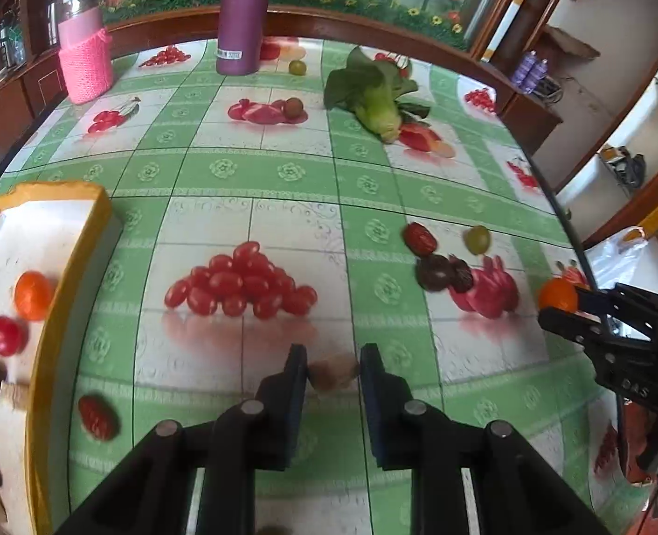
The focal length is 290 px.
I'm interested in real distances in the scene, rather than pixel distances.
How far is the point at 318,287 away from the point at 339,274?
0.018 metres

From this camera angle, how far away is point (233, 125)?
0.825 feet

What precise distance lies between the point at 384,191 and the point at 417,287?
9.4cm

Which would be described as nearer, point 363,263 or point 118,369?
point 118,369

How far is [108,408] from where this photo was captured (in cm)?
11.4

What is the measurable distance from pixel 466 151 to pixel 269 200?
0.281 m

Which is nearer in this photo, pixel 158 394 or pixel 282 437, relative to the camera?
pixel 282 437

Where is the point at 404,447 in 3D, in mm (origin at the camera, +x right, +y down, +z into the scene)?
(19, 45, 60)

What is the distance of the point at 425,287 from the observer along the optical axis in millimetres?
199

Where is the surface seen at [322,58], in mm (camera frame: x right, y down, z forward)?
(-11, -335, 371)

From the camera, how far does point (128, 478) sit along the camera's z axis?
39 millimetres

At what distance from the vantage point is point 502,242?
0.256m

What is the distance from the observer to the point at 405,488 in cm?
13.0

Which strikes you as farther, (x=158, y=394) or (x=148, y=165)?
(x=148, y=165)

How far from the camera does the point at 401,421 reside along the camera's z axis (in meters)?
0.068

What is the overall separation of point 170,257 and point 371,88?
10.12 inches

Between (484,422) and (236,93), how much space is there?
16.17 inches

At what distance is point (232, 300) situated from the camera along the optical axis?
0.166 m

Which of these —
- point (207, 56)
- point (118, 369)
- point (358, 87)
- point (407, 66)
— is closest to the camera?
point (118, 369)

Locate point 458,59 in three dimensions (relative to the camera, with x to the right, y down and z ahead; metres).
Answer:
(0.558, -0.915, 0.908)

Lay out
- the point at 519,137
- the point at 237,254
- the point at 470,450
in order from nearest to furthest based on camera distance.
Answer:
the point at 470,450 → the point at 237,254 → the point at 519,137

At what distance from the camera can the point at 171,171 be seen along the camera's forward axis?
206 mm

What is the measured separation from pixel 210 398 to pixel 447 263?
18.0 centimetres
